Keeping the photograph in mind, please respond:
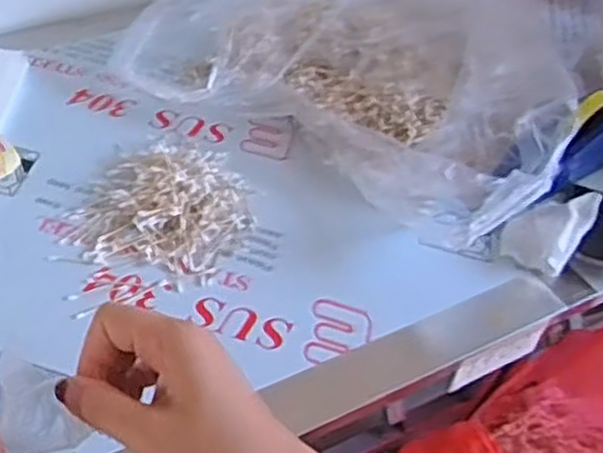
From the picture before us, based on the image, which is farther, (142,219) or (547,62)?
(547,62)

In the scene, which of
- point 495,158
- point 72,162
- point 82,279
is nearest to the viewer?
point 82,279

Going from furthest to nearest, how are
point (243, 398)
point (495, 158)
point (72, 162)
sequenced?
point (495, 158), point (72, 162), point (243, 398)

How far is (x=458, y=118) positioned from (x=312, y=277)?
29.3 centimetres

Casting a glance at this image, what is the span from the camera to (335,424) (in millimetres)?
1074

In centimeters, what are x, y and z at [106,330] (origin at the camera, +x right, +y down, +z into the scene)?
(-9.8, 5.2, 38.3)

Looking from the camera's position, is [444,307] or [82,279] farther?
[444,307]

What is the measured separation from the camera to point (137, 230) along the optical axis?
0.932m

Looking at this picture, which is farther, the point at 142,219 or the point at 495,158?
the point at 495,158

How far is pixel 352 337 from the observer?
0.922 m

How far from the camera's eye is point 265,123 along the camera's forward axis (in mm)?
1120

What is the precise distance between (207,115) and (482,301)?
43.2 centimetres

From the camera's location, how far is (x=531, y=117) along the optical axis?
1045 mm

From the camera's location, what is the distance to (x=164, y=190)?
3.124ft

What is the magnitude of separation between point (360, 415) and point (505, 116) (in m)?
0.434

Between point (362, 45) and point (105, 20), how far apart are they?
0.423 meters

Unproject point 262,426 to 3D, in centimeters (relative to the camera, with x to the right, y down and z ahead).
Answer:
(-2.0, 9.2, 36.9)

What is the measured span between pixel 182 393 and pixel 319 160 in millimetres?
738

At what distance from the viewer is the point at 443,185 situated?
1.058m

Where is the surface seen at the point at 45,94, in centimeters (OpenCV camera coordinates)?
(-36.8, -19.0, 108.3)

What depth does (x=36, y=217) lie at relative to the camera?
36.46 inches

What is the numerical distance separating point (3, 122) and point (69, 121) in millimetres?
94

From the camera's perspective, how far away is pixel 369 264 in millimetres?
997
